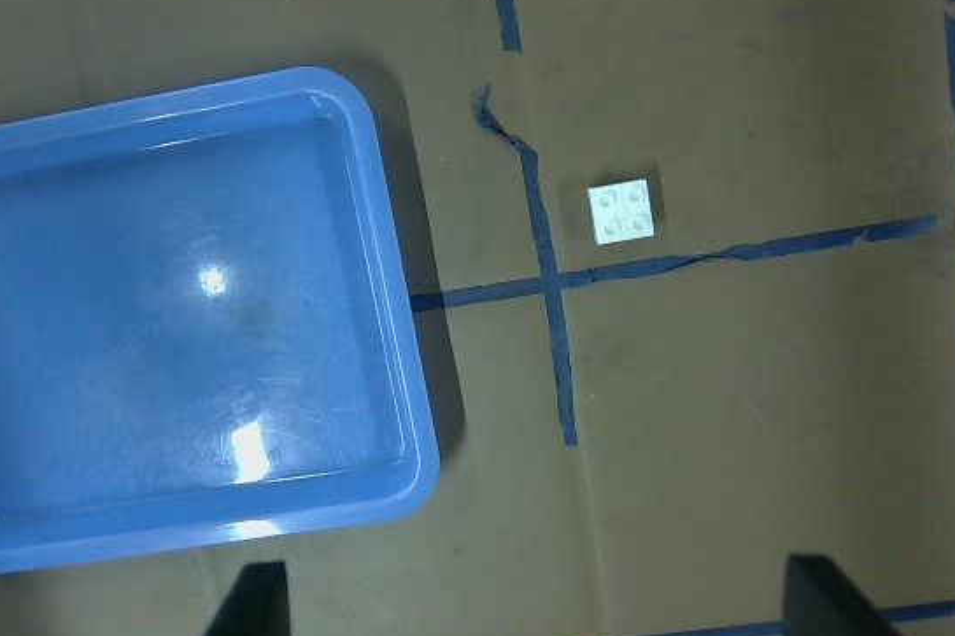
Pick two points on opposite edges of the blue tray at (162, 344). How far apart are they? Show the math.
True size ≈ 26.5 cm
Edge pixels: (103, 108), (185, 547)
Apparent size = √((185 − 103)² + (547 − 108)²) = 447 px
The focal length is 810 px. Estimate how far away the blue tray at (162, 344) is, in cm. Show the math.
Distance = focal length × true size ÷ apparent size = 810 × 26.5 ÷ 447 = 48.0 cm
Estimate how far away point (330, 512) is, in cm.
48.2
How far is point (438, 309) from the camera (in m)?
0.490
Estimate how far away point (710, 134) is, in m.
0.462
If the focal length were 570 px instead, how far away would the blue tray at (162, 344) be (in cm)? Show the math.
Distance = focal length × true size ÷ apparent size = 570 × 26.5 ÷ 447 = 33.8 cm
